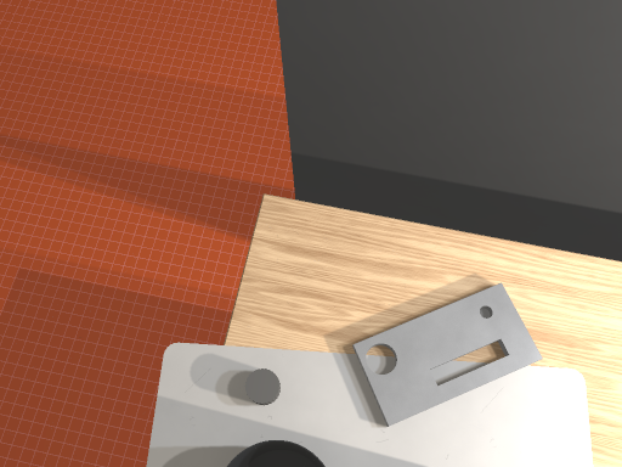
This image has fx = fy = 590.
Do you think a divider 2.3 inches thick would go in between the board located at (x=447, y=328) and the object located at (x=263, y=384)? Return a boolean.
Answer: True
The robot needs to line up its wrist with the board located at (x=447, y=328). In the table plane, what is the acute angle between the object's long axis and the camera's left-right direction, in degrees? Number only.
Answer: 22
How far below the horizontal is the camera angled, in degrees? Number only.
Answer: 69
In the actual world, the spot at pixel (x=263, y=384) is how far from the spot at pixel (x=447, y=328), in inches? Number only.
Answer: 8.5
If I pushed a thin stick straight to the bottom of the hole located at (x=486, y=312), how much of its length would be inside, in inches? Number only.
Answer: 0.5
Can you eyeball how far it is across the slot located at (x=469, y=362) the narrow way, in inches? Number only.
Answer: 0.8
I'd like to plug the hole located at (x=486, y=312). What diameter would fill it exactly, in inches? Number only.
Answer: 0.6
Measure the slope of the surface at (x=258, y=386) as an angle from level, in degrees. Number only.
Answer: 0
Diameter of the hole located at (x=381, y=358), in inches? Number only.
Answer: 1.4
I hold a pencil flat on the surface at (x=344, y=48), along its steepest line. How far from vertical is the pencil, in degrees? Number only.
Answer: 0
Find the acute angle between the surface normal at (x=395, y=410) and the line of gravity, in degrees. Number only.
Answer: 0
